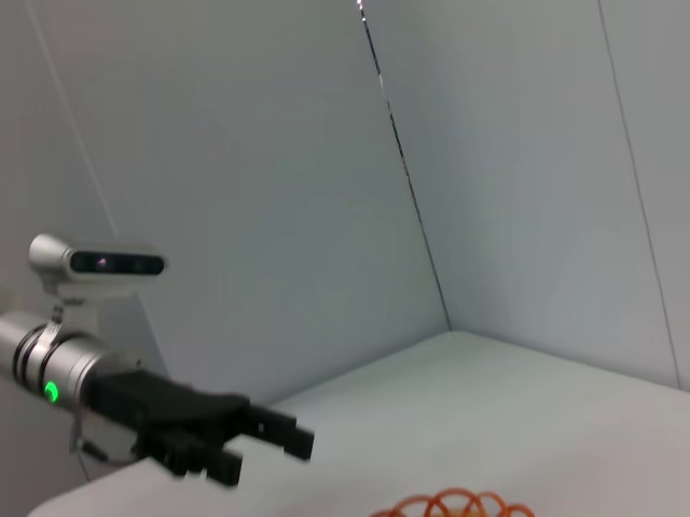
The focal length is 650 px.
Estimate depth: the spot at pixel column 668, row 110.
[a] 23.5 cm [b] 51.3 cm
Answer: b
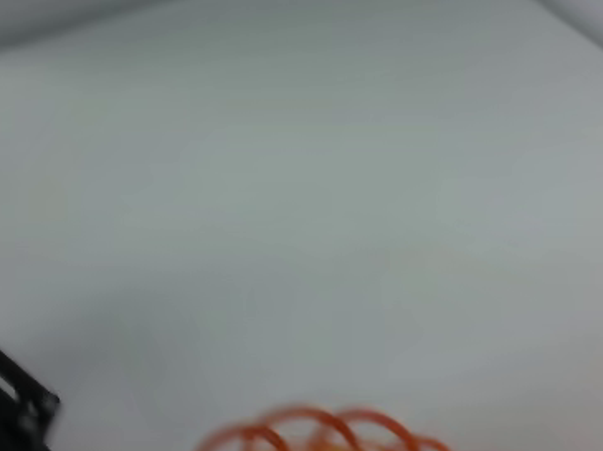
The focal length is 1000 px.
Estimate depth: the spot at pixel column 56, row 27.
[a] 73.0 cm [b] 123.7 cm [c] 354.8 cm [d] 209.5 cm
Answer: a
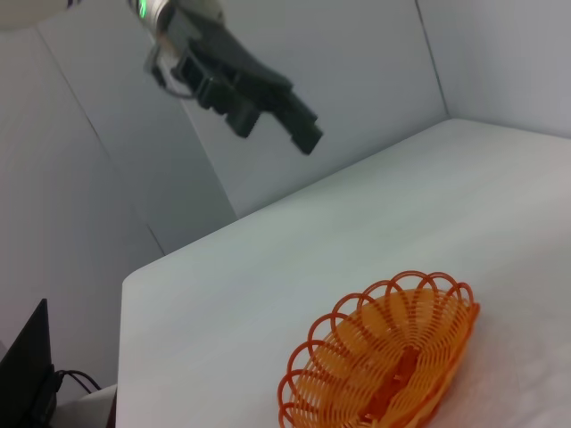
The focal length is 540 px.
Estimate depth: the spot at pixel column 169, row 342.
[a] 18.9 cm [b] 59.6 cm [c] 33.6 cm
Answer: b
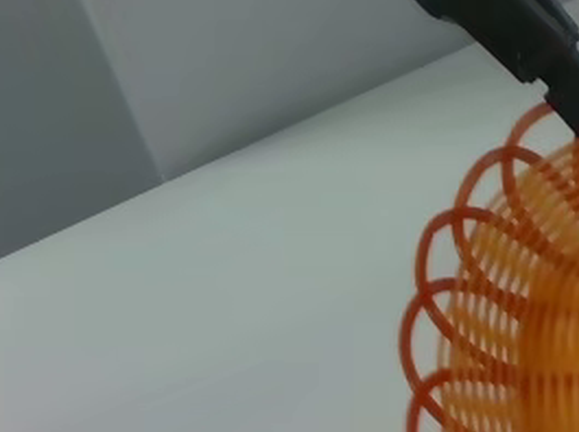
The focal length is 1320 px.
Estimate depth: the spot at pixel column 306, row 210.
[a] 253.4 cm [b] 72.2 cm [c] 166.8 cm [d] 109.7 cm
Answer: b
